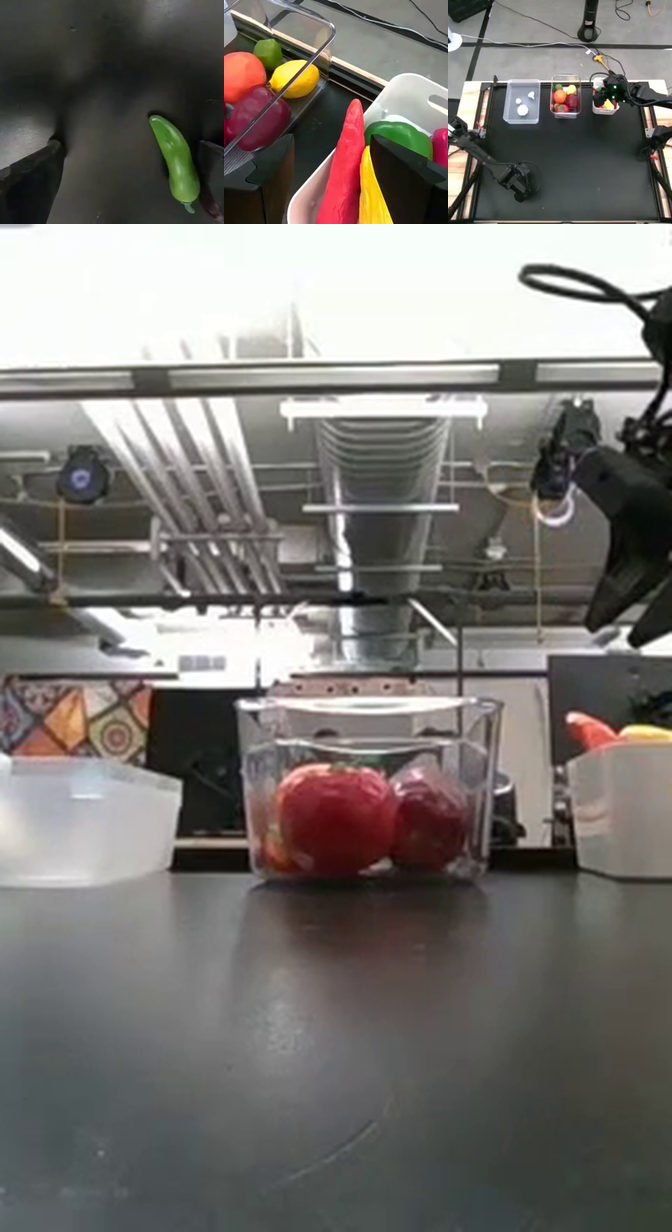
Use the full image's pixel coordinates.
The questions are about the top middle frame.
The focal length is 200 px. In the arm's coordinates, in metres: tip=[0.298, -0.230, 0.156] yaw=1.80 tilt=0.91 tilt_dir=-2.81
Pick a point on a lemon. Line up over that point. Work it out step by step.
Lemon: at (305, 84)
Spot straight below the gripper: (341, 178)
Gap right in the image: about -0.044 m
Gap up in the image: about 0.137 m
Image right, in the arm's axes = (cos(yaw), sin(yaw)) = (cos(1.80), sin(1.80)) = (-0.227, 0.974)
Image up, in the arm's axes = (-sin(yaw), cos(yaw)) = (-0.974, -0.227)
Move = gap right * image right + gap up * image up = -0.044 * (-0.227, 0.974) + 0.137 * (-0.974, -0.227) = (-0.123, -0.074) m
New position = tip + move = (0.298, -0.230) + (-0.123, -0.074) = (0.175, -0.304) m
Distance to move = sqrt((-0.123)^2 + (-0.074)^2) = 0.144 m
Lined up before the move (within 0.02 m)? 0.144 >= 0.02, so no
